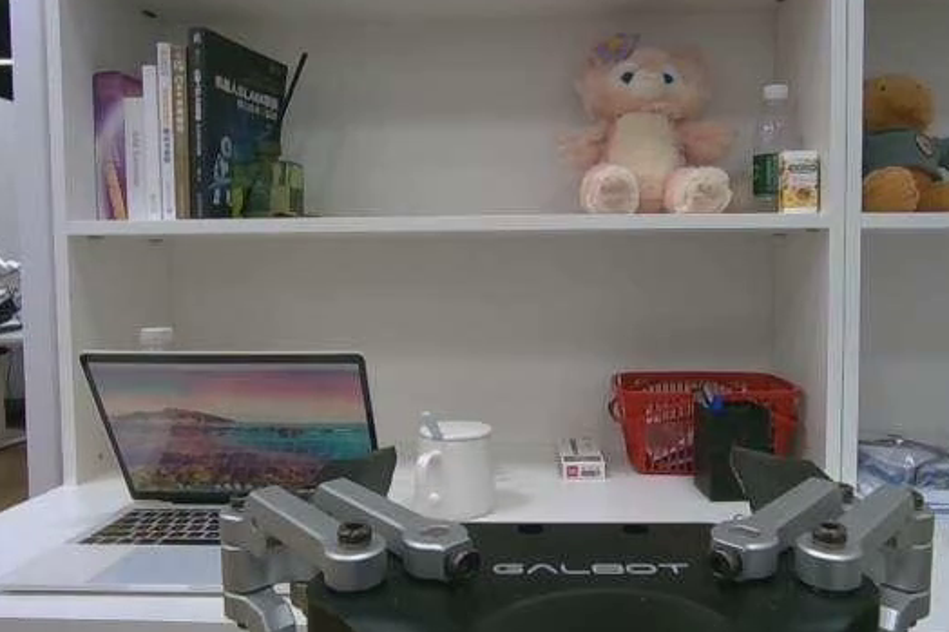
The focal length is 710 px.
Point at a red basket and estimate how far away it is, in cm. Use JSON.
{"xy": [651, 406], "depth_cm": 94.3}
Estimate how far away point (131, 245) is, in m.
1.041
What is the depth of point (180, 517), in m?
0.777
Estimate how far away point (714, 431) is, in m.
0.847
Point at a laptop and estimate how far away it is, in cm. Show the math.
Location: (207, 428)
Edge pixels: (194, 592), (196, 353)
Size in pixels = √((196 − 194)² + (592 − 353)²) = 239 px
Real size ≈ 23.7 cm
Distance = focal length × real size ÷ size in pixels = 710 × 23.7 ÷ 239 = 70.4 cm
